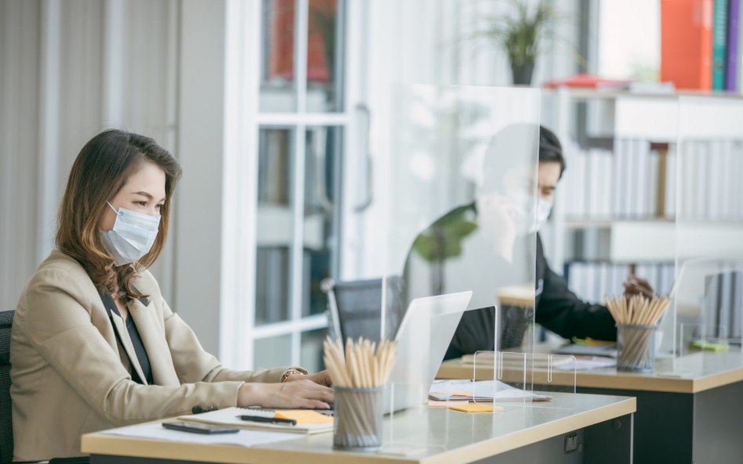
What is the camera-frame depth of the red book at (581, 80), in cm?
650.4
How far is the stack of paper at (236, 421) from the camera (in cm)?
425.3
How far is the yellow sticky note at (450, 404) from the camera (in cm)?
451.3
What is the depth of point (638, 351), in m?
5.021
